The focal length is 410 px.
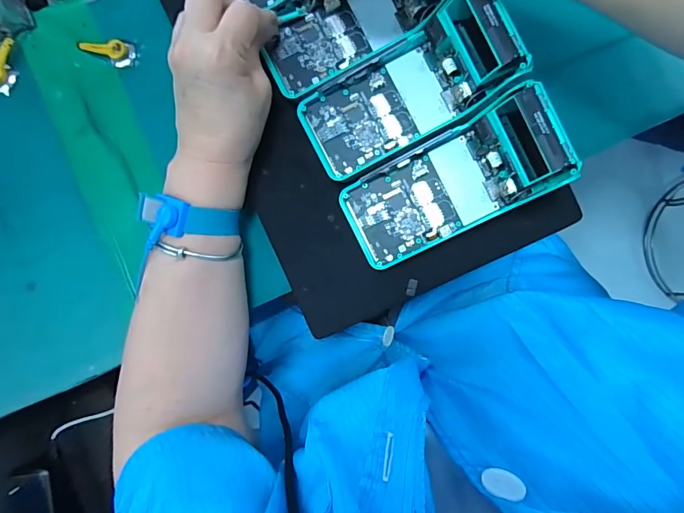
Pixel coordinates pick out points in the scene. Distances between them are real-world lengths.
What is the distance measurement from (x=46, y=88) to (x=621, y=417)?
49.6cm

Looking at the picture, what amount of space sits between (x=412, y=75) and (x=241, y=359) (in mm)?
275

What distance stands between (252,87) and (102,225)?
189mm

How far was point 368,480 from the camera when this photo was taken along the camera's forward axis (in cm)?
21.1

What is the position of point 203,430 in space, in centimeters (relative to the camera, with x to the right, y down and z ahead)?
(-9.6, 12.3, 30.5)

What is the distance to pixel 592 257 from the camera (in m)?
1.100

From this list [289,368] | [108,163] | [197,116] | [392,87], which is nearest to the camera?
[197,116]

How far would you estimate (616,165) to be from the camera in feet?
3.289

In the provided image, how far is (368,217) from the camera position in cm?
34.0

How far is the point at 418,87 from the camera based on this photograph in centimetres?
33.9

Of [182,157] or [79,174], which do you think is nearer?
[182,157]

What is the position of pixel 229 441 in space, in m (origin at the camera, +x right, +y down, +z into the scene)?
(-0.077, 0.129, 0.299)

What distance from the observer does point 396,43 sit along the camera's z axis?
13.01 inches

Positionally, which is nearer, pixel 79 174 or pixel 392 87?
pixel 392 87

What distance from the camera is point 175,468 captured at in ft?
0.893

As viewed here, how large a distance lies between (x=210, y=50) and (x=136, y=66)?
0.154 meters

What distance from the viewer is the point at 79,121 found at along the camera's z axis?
390 mm

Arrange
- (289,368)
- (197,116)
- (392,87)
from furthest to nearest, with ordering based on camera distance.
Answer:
(289,368) > (392,87) > (197,116)

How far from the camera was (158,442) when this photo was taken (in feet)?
0.967

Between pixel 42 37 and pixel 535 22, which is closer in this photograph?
pixel 535 22

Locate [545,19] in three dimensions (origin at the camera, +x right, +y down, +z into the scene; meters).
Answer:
(0.177, -0.205, 0.340)

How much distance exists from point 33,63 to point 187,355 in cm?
29.9

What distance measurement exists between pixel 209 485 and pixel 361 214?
0.701 feet
